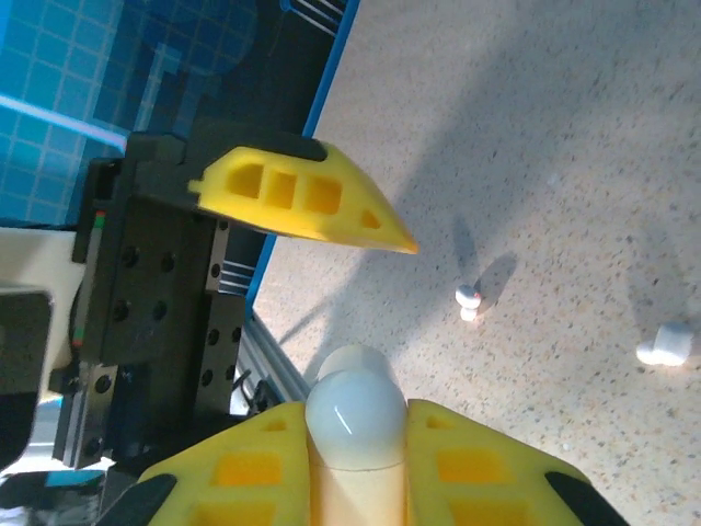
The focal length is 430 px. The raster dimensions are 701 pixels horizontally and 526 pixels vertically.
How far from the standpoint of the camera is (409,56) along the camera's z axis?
1.636 feet

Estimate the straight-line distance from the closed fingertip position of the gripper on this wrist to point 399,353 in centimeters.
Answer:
30.3

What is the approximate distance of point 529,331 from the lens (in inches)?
11.30

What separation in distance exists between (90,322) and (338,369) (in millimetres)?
82

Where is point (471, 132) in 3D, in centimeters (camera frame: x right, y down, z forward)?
(10.6, -12.0, 38.1)

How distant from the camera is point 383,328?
0.418 m

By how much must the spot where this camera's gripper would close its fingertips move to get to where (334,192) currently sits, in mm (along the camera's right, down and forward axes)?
(-6, -55, 25)

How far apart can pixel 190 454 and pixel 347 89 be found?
0.620m

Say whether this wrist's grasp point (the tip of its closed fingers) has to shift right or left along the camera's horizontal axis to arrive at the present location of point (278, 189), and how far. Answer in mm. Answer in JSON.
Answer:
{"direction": "left", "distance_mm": 21}

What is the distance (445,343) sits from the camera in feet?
1.138

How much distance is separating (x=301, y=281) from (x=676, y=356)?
44.8 centimetres

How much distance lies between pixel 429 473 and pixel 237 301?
5.02 inches

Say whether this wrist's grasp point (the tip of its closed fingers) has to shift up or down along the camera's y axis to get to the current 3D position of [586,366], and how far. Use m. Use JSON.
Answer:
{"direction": "down", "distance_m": 0.024}

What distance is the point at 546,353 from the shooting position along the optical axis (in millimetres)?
274

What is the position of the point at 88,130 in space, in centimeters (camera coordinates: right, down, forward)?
(-37.8, -19.6, 60.9)

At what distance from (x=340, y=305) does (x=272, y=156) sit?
387mm

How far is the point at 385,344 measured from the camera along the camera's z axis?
41.1 centimetres

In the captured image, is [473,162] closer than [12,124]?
Yes

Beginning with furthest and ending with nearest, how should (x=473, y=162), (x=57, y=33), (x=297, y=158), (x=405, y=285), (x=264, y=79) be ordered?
(x=264, y=79) → (x=57, y=33) → (x=405, y=285) → (x=473, y=162) → (x=297, y=158)

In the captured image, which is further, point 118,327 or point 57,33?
point 57,33

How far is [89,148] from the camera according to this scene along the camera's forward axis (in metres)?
0.615

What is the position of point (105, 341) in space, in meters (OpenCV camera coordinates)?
(-0.072, 0.022, 0.124)

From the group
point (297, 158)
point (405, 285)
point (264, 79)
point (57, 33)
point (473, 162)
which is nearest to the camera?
point (297, 158)

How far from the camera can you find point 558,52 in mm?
323

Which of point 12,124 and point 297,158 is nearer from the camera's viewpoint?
point 297,158

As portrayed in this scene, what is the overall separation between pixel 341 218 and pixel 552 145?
9.94 inches

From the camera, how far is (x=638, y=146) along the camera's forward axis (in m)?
0.257
